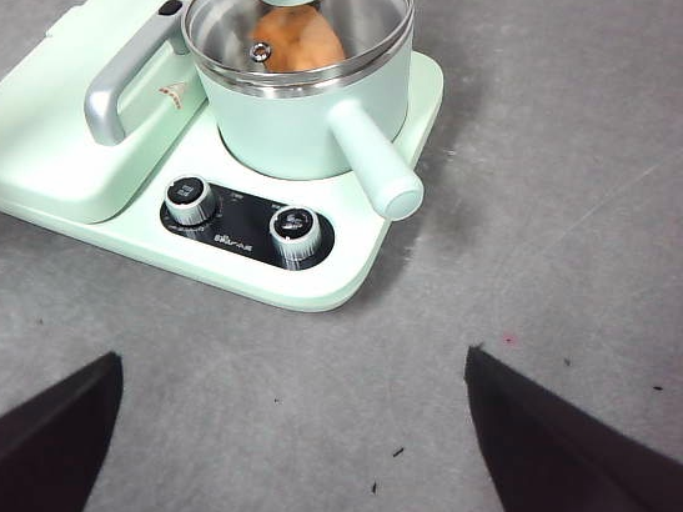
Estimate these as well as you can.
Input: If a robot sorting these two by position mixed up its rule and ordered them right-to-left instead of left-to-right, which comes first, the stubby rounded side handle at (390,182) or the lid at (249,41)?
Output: the stubby rounded side handle
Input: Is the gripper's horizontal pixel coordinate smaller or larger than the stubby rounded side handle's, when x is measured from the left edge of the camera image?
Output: smaller
